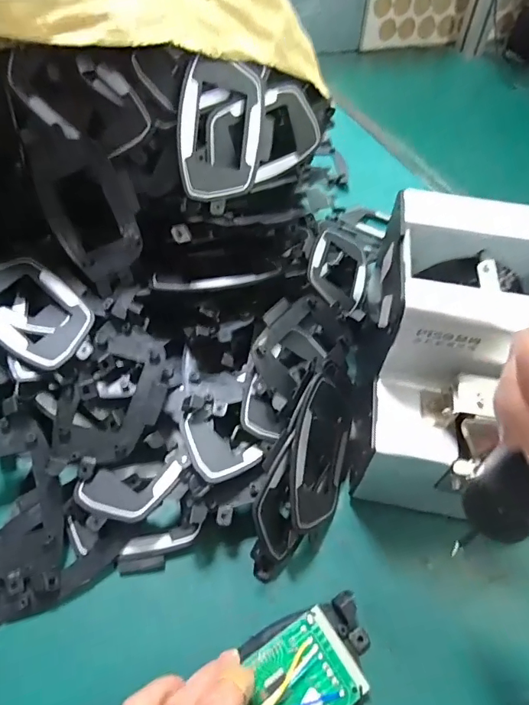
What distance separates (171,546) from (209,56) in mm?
333

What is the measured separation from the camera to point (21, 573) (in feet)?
0.929

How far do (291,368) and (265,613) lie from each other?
170mm

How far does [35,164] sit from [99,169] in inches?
1.90

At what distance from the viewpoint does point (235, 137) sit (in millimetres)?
339

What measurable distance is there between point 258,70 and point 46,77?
5.79 inches

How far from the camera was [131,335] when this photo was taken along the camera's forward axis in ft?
1.088

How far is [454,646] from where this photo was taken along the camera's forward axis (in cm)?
28.1

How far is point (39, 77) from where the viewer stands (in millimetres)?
308

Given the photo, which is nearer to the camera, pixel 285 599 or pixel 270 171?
pixel 285 599

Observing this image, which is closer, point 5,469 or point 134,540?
point 134,540

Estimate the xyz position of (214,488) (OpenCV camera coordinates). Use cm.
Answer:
(-3.3, 9.0, 29.9)

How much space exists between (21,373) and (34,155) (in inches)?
6.08

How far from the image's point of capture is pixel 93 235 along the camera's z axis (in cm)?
33.9

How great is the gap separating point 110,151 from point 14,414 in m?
0.195

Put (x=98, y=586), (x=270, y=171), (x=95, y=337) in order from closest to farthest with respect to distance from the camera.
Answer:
(x=98, y=586)
(x=95, y=337)
(x=270, y=171)

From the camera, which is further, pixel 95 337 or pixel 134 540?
pixel 95 337

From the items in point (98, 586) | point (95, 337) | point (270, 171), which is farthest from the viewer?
point (270, 171)

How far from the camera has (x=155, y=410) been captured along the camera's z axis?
31.5cm

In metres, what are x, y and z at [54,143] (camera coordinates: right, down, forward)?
(-0.146, -0.146, 0.317)

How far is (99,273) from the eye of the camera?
0.346 m

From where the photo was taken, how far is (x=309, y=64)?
1.260ft

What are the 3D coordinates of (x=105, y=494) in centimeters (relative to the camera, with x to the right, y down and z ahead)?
(-10.4, 9.3, 29.9)
